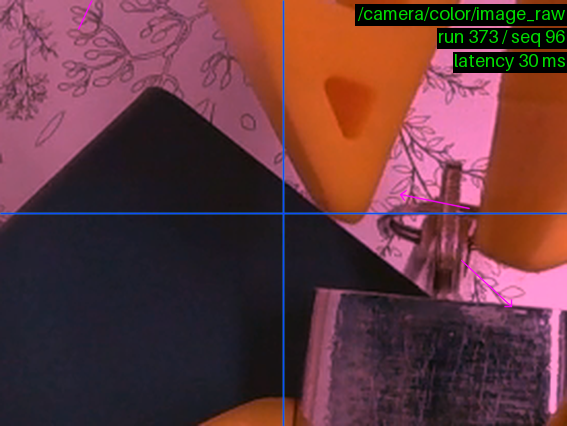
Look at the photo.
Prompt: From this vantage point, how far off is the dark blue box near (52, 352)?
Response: 0.110 m

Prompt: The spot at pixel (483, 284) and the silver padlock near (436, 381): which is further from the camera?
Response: the spot at pixel (483, 284)

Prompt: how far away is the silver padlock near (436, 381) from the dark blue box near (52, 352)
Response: 0.052 m

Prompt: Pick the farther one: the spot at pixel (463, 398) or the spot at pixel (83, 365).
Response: the spot at pixel (83, 365)

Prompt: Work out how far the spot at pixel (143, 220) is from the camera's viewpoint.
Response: 0.115 m

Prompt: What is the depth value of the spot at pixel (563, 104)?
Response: 0.088 m

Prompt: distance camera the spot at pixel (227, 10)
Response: 0.076 m

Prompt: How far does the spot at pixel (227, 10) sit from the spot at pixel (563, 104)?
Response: 0.040 m

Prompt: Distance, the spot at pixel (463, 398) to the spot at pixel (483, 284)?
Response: 0.149 m

